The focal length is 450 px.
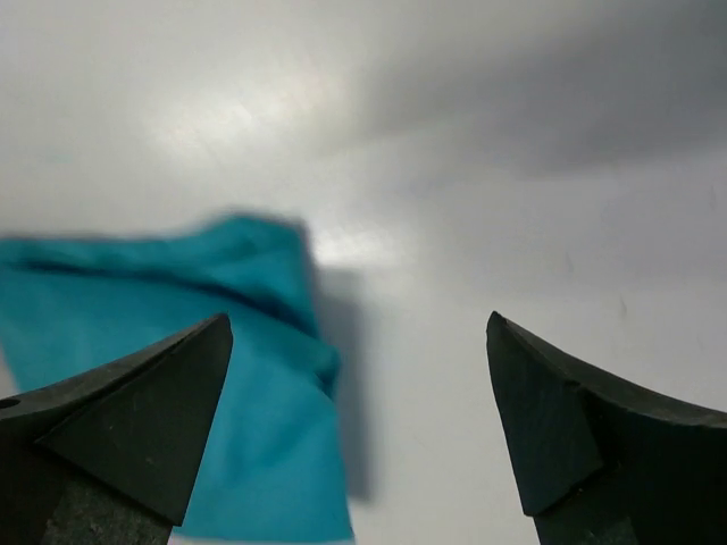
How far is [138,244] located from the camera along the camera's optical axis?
238mm

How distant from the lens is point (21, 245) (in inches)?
9.86

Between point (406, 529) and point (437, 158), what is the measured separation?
0.26 m

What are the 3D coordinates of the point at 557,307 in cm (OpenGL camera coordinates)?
(9.0, -1.8, -21.7)

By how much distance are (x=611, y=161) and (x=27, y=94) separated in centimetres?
26.7

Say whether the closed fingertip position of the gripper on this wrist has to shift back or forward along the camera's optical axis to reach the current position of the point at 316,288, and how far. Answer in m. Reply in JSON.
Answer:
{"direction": "forward", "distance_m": 0.084}

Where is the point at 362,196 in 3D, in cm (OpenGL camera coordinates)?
(-0.5, 3.4, -20.7)

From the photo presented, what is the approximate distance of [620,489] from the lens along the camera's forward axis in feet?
0.22

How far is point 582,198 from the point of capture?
0.19 metres

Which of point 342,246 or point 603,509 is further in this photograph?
point 342,246

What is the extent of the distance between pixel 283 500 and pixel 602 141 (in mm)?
273

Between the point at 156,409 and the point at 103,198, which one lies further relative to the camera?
the point at 103,198

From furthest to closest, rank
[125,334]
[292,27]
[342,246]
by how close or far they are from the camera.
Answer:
[125,334]
[342,246]
[292,27]

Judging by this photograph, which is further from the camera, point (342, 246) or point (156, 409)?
point (342, 246)

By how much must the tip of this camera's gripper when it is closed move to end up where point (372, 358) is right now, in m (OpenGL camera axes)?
(0.005, -0.030, -0.100)

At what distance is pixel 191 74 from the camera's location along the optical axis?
0.634ft

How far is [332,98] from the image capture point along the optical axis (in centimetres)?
18.9

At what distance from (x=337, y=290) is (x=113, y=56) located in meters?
0.15

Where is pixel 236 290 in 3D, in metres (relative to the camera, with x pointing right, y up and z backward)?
(-0.073, -0.011, -0.239)

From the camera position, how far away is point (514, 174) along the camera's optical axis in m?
0.19

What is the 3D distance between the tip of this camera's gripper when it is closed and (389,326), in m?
0.09

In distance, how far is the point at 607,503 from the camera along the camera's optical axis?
7.2 centimetres

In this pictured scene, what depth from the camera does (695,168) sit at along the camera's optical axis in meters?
0.18

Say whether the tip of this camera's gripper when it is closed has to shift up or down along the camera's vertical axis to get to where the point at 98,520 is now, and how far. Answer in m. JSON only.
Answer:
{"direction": "down", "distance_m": 0.027}

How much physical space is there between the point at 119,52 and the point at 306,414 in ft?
0.66

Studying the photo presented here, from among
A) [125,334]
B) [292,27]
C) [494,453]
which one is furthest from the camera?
[494,453]

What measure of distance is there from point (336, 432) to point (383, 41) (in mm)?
205
